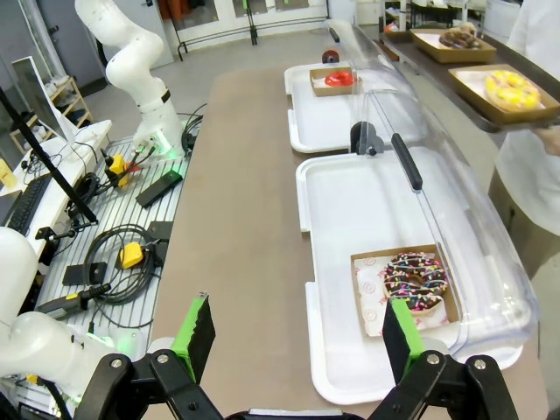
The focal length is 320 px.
**Question:** Are the camera and the surface at <139, 232> less than 40 cm apart? Return JSON.
**Answer:** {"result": false}

**Question:** Tell me the distance from the camera to the surface at <42, 35>. Measure in cm. Return JSON.
**Answer:** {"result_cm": 266.2}

**Question:** Estimate the distance between the camera and the surface at <374, 290>. Measure in cm. Return JSON.
**Answer:** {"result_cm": 44.9}

**Question:** Between the surface at <374, 290> and the surface at <514, 385>, how far is it, in cm? Return JSON.
**Answer:** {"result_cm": 26.3}

**Question:** Assess if the surface at <514, 385> is at a larger distance from the camera than the surface at <54, 235>. Return JSON.
**Answer:** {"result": false}

